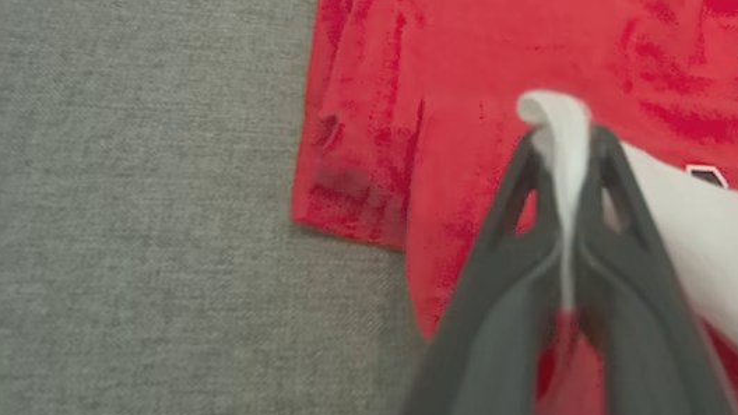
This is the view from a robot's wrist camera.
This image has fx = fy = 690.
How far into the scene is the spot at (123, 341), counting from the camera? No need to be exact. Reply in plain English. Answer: The spot at (123, 341) sits about 6 inches away.
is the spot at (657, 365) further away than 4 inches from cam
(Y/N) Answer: N
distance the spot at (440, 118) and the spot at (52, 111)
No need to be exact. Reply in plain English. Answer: Close to 3 inches.
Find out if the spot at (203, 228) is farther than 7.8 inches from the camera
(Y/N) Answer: N
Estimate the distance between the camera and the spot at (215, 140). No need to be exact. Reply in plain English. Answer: Around 7 inches.
